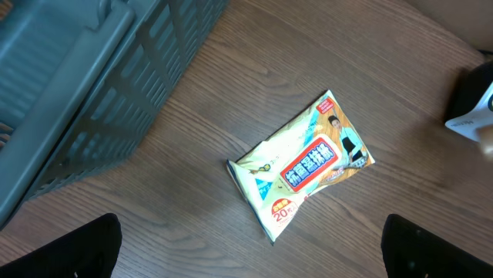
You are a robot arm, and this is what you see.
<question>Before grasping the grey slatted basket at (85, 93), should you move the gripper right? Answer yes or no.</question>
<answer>No</answer>
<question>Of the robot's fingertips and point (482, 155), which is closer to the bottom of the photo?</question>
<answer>The robot's fingertips are closer to the bottom edge than point (482, 155).</answer>
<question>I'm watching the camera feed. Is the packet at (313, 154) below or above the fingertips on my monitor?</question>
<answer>In the picture, the packet at (313, 154) is above the fingertips.</answer>
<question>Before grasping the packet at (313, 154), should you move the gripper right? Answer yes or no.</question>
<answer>Yes</answer>
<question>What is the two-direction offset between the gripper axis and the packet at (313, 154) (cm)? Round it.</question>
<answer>The alignment correction needed for the packet at (313, 154) in the end effector's frame is 10 cm to the right and 11 cm down.</answer>
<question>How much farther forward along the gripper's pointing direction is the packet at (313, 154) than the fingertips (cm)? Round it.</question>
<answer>About 25 cm.</answer>
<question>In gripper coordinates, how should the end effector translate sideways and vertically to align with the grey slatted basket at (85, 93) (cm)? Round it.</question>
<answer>It's 9 cm to the left and 4 cm up in the gripper's frame.</answer>
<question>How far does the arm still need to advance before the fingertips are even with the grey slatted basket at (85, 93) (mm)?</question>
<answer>Estimated 61 mm.</answer>
